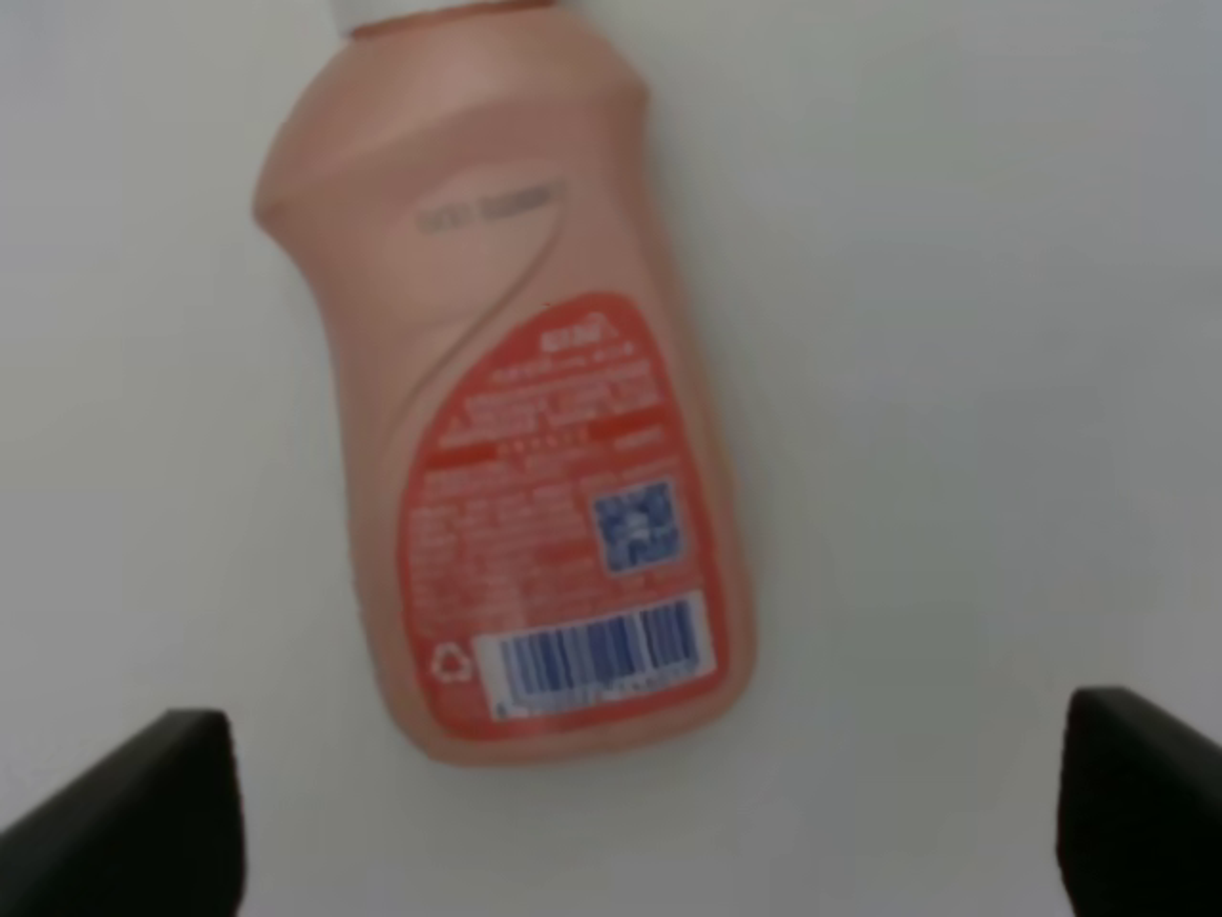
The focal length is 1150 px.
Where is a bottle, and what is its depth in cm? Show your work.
Pixel: (526, 440)
Opposite edges: (339, 405), (688, 329)
Span in pixels = √((688 − 339)² + (405 − 329)²) = 357 px
Real span ≈ 4.8 cm
Distance from the camera = focal length × real span ÷ span in pixels = 1150 × 4.8 ÷ 357 = 15.5 cm
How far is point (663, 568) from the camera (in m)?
0.154
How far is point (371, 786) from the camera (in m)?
0.197
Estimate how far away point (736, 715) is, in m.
0.191
